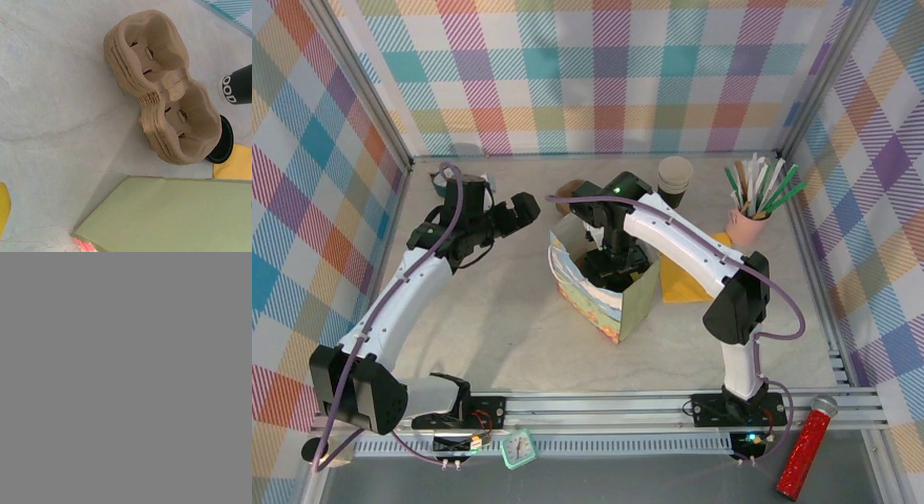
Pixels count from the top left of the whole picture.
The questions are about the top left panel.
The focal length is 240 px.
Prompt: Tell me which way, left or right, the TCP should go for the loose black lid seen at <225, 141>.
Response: Right.

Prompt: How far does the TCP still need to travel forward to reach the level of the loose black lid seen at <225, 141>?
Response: 310 millimeters.

